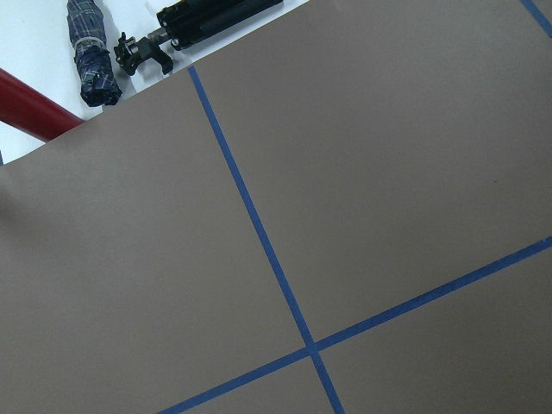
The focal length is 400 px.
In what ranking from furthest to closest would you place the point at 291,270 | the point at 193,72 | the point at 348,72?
the point at 193,72, the point at 348,72, the point at 291,270

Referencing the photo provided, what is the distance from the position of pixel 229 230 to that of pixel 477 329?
29.0 cm

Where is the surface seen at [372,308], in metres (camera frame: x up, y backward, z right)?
(-0.107, -0.435, 0.104)

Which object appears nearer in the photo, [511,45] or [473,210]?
[473,210]

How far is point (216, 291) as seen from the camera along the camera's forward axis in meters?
0.476

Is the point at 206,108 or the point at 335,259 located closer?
the point at 335,259

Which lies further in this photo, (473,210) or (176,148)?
(176,148)

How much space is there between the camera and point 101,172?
0.543 metres

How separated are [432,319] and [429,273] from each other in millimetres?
47

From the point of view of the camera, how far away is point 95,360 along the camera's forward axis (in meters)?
0.488

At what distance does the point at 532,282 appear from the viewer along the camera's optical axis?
408 millimetres

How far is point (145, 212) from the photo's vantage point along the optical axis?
0.517 meters

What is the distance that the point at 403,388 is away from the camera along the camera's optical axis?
413 millimetres

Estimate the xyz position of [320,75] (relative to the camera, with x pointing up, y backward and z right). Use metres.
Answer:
(0.169, -0.506, 0.055)

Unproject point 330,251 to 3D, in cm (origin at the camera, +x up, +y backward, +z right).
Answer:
(-4.8, -45.7, 6.2)

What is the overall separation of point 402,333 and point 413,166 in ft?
0.604

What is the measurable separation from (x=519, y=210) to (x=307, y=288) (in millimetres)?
241

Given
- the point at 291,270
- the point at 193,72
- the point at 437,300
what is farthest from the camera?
the point at 193,72

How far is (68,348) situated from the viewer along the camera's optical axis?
499mm

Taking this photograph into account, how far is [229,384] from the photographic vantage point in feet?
1.477

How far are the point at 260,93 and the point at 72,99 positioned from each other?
0.366 metres

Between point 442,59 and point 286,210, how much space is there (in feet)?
0.848

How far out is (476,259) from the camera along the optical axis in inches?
16.68
